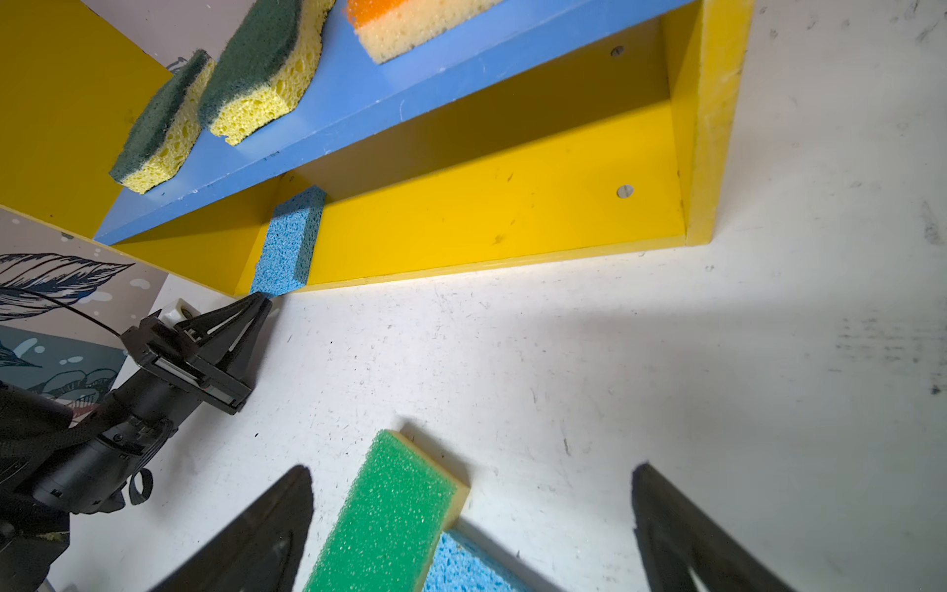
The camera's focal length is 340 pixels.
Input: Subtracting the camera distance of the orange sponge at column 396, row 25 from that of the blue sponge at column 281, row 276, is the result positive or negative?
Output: positive
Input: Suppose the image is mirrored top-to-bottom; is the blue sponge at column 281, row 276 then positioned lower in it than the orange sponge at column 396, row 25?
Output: no
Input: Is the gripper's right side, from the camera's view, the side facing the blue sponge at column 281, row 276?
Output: no
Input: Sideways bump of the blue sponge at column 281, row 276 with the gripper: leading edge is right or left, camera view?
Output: left
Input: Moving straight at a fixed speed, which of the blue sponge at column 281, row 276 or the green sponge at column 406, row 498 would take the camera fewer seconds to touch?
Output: the green sponge
